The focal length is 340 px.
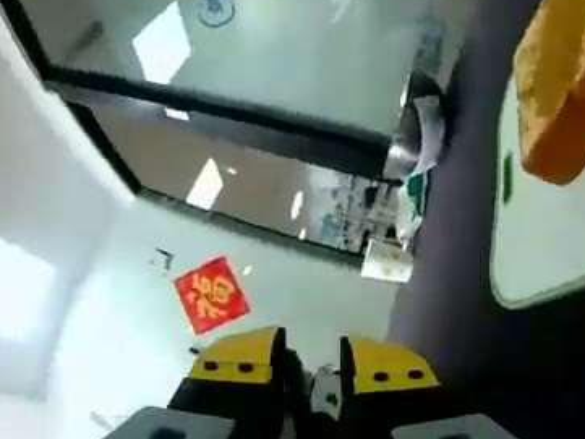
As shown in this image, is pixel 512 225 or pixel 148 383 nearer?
pixel 512 225

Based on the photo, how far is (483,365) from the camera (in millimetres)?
184

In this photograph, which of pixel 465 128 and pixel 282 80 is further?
pixel 282 80

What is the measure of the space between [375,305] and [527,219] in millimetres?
1519

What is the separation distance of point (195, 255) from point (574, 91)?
5.990 feet

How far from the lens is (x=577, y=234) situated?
117mm

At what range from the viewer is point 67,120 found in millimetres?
1338

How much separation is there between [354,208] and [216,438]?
137.1 centimetres

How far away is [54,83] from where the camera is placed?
1.068 meters

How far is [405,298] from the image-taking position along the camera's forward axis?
530mm

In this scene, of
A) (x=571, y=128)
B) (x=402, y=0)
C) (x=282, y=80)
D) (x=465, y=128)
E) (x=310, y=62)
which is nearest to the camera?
(x=571, y=128)

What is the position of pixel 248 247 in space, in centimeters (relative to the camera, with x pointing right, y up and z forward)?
(-22.6, -14.5, 177.2)

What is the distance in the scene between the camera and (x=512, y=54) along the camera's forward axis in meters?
0.241

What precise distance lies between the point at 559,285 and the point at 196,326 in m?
1.741

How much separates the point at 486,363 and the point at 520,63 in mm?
184

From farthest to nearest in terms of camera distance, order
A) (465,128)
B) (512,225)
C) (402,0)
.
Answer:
1. (402,0)
2. (465,128)
3. (512,225)

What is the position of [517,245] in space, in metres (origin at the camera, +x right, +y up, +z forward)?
(0.139, -0.021, 0.181)

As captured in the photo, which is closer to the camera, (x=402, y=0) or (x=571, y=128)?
(x=571, y=128)

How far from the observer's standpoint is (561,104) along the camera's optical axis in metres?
0.100

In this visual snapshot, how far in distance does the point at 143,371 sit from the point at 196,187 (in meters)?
1.059

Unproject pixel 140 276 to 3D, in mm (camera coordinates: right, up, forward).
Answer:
(-853, -340, 1783)

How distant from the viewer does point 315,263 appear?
1.709 meters

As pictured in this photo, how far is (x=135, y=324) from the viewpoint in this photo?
169.9 centimetres
